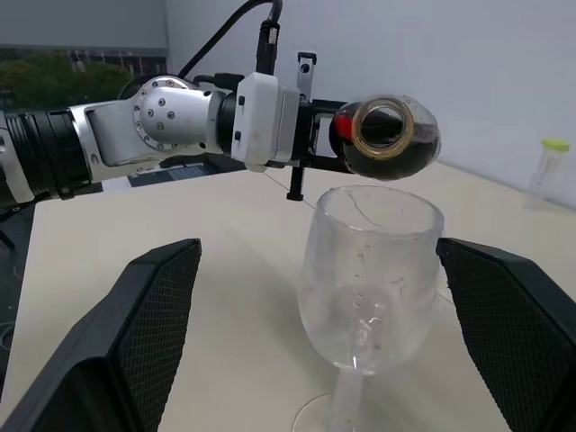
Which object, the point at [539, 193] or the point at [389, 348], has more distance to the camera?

the point at [539, 193]

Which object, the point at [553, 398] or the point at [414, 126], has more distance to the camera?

the point at [414, 126]

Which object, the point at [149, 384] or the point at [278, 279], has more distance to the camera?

the point at [278, 279]

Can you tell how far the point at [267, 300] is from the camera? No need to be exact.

around 38 centimetres

